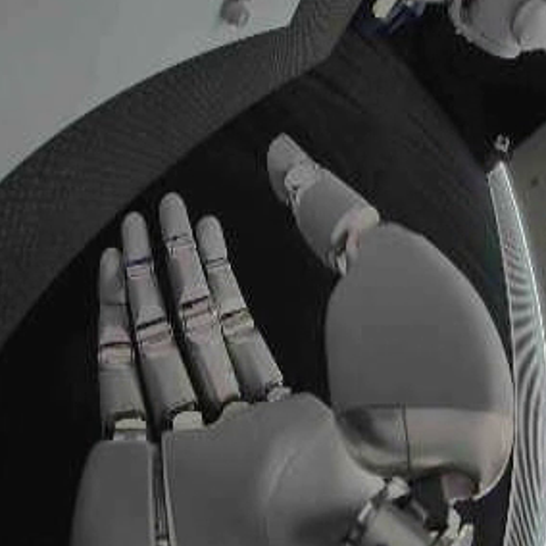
1. Between point (120, 154) and point (137, 18), how far is it (centimetres)? A rough figure will do.
Approximately 11 centimeters.
2. Guess how far point (91, 70) is from the lens. (Unit: centimetres) A rough figure will do.
I'd say 12 centimeters.
3. Point (152, 135) is how far from the camera (centimetres)? A rough figure will do.
23 centimeters from the camera.
4. Compare the depth of point (120, 154) and point (124, 0). Which is farther?
That would be point (120, 154).
5. please estimate depth for point (137, 18)
(Unit: centimetres) A rough figure will do.
It's 12 centimeters away.
